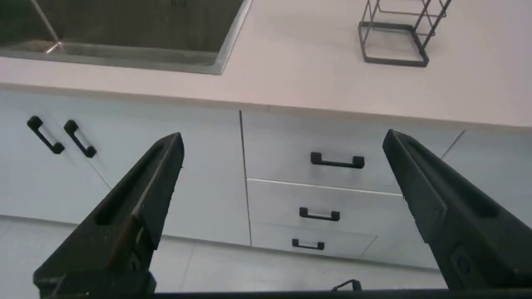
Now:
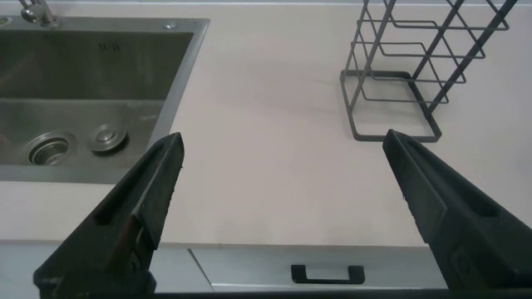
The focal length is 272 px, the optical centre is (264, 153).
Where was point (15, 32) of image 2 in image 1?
out of view
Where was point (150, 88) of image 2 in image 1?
[205, 41]
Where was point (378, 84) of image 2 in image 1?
[387, 34]
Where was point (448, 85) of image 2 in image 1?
[436, 23]
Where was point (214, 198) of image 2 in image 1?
[264, 81]
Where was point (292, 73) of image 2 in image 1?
[321, 22]
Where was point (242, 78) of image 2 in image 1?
[283, 23]
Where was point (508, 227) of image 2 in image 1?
on the gripper
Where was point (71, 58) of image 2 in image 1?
[148, 12]
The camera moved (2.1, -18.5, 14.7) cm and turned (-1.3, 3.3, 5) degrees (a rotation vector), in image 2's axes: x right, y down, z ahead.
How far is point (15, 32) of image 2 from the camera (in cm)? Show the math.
In image 1: out of view, so can't triangulate
Depth ≈ 58.7 cm
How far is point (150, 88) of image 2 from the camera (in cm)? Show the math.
In image 1: (205, 41)
Lens distortion: small
Corrected for the turn = (205, 41) rotated by (1.3, -3.3, -5) degrees = (178, 38)
Disparity in y = 38 - 88 = -50 px
Pixels from centre = 38 - 153 = -115 px
Depth = (focal length × move down - pixels from centre × move ahead) / disparity = (272 × (-18.5) - (-115) × 14.7) / (-50) = (-5032 - (-1690.5)) / (-50) = -3341.5 / (-50) = 66.8 cm
